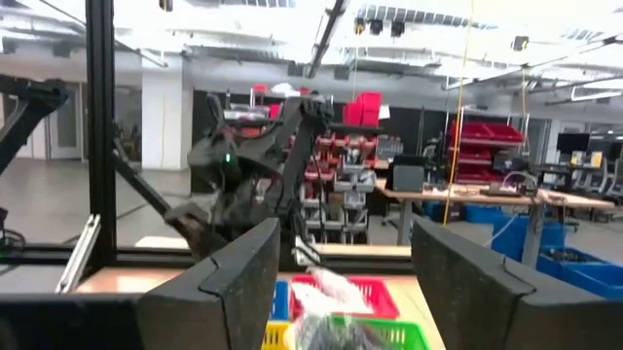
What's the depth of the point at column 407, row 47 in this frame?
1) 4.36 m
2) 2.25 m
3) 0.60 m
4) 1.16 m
1) 4.36 m
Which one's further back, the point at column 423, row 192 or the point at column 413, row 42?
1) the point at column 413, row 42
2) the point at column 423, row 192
1) the point at column 413, row 42
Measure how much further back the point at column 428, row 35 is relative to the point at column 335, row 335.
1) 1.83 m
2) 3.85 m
2) 3.85 m
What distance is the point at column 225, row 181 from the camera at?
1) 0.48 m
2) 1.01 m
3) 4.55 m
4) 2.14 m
1) 0.48 m
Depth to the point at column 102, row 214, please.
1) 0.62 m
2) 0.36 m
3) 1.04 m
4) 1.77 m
1) 0.62 m
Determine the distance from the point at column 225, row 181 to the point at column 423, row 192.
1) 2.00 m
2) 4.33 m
1) 2.00 m
